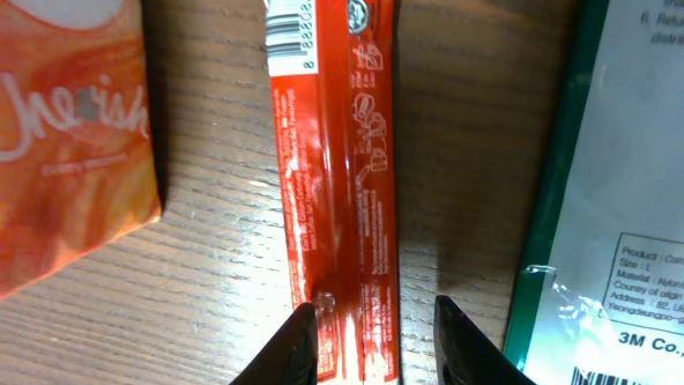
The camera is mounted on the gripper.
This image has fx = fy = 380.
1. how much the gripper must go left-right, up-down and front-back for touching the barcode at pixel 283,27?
Left: 18 mm, then up: 70 mm, then forward: 17 mm
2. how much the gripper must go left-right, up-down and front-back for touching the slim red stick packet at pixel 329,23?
Left: 8 mm, then up: 71 mm, then forward: 18 mm
